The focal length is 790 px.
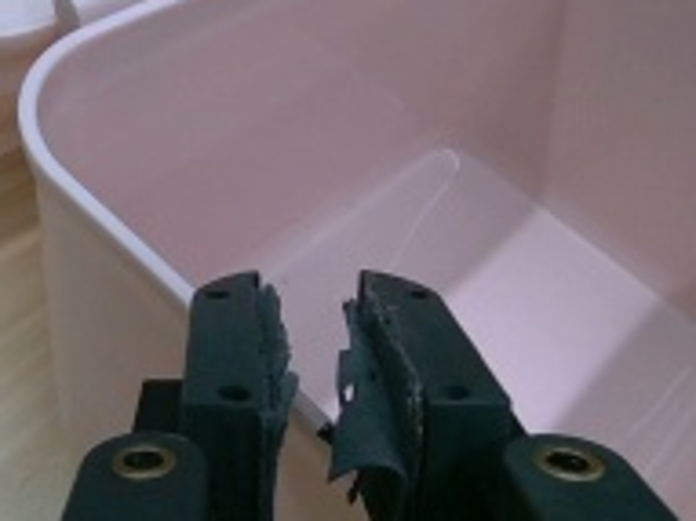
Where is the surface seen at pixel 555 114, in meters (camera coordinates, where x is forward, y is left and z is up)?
(0.309, -0.075, 0.054)

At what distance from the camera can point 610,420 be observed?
277mm

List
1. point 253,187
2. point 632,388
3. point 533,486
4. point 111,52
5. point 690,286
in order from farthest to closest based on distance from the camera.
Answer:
point 690,286, point 632,388, point 253,187, point 111,52, point 533,486

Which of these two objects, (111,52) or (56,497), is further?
(56,497)

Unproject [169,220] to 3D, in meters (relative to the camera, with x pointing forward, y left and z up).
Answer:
(0.211, 0.049, 0.011)

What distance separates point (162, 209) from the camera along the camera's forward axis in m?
0.204

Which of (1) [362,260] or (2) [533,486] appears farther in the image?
(1) [362,260]

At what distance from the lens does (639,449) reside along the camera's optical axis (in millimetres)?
273

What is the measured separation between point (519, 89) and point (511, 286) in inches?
2.89

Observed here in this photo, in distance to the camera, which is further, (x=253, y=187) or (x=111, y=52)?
(x=253, y=187)

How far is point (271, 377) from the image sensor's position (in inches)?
3.45

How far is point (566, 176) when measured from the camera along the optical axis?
1.051 feet

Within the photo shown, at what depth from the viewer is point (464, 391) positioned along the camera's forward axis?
82 millimetres

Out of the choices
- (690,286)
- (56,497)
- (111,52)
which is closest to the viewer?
(111,52)

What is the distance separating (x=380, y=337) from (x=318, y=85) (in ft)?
0.480

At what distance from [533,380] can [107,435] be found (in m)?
0.155

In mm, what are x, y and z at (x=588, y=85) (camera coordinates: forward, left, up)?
(295, -83, 61)

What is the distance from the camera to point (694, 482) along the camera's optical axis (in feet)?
0.888

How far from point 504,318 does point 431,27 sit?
10.5cm

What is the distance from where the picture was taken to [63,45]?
141 mm

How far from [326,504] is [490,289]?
205mm

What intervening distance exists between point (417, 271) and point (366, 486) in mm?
213

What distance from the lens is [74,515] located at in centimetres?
6.1
